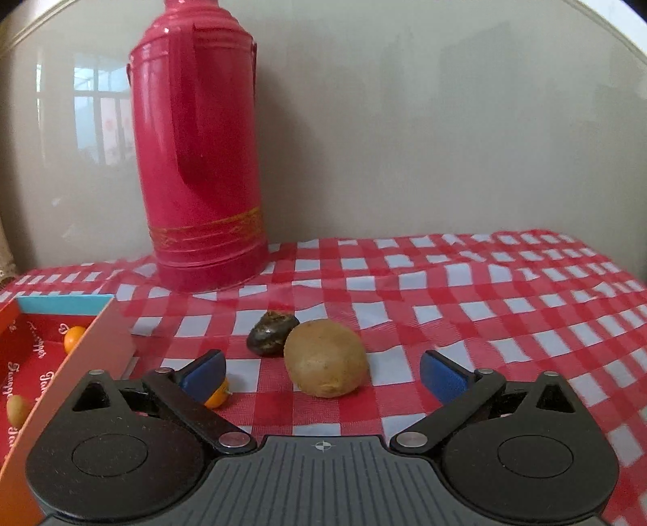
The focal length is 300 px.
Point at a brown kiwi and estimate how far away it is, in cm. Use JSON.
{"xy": [326, 362], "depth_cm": 17.8}
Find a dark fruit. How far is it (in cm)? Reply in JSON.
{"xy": [266, 340], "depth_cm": 21.6}
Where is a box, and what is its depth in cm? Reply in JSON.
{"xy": [104, 344], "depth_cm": 18.0}
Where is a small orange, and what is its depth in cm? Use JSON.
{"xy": [72, 335], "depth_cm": 19.6}
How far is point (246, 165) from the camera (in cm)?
30.3
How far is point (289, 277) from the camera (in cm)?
34.2
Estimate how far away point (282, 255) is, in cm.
39.2
